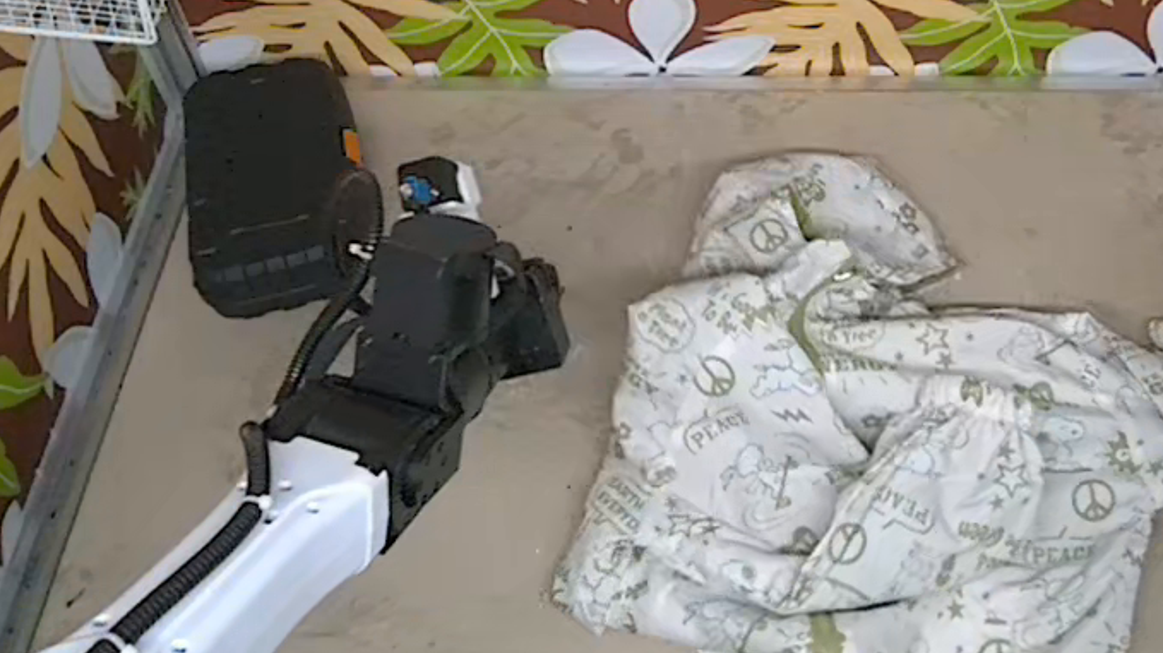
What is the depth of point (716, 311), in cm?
89.1
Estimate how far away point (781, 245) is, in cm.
96.2
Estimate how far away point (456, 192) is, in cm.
77.9
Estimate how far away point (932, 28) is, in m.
1.232
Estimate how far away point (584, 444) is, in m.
0.975
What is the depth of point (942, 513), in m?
0.865
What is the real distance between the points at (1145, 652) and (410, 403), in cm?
54.9
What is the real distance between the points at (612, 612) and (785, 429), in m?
0.175
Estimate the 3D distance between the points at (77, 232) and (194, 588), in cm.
69.0
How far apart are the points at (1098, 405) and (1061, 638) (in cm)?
17.5
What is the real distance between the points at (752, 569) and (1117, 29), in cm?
66.9
